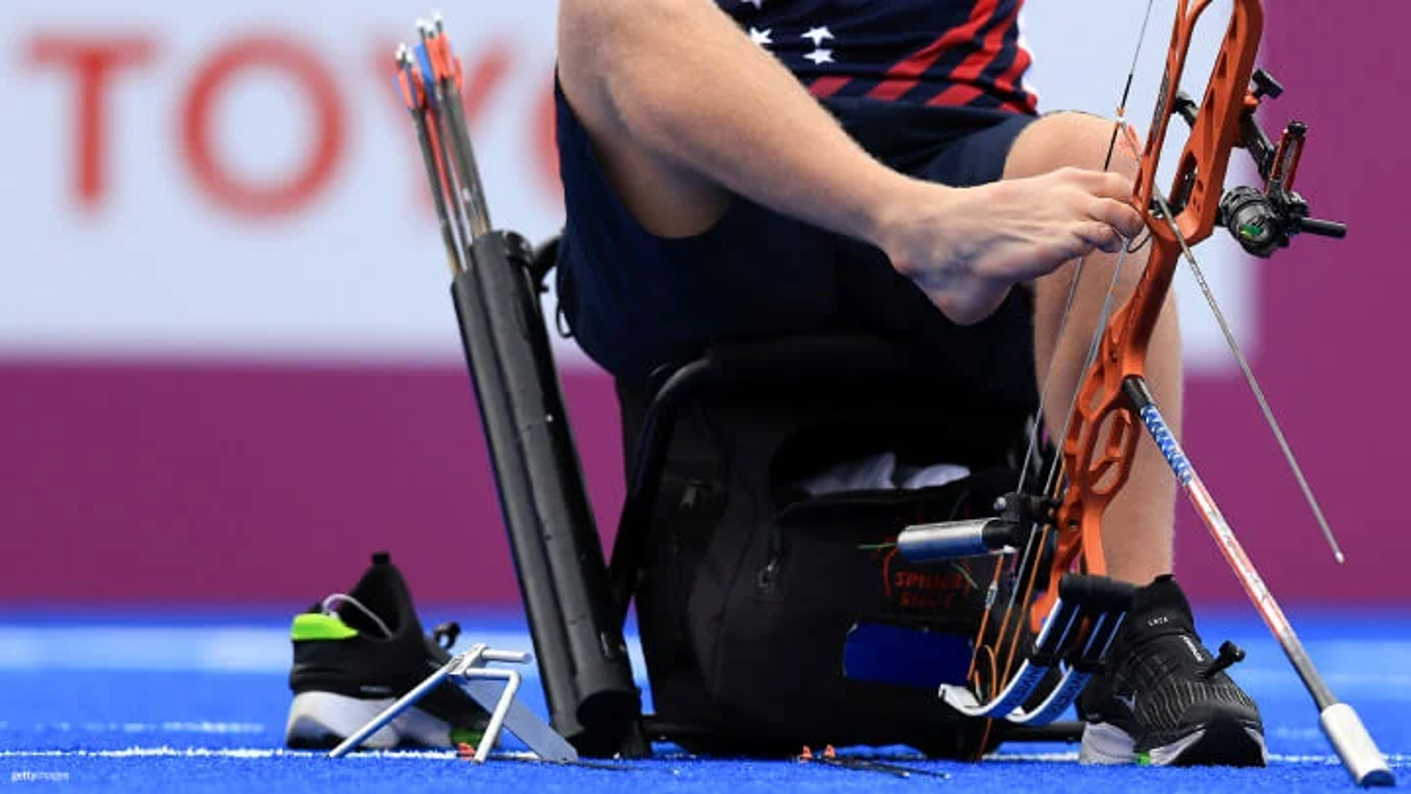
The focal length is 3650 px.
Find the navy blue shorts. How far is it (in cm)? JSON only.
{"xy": [780, 261], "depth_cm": 297.3}
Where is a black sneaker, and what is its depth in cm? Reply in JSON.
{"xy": [373, 671], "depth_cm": 313.4}
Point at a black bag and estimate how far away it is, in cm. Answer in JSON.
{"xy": [812, 573], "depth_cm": 296.8}
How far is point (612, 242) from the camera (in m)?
2.999
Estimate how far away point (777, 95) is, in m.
2.765
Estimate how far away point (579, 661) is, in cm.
294.9
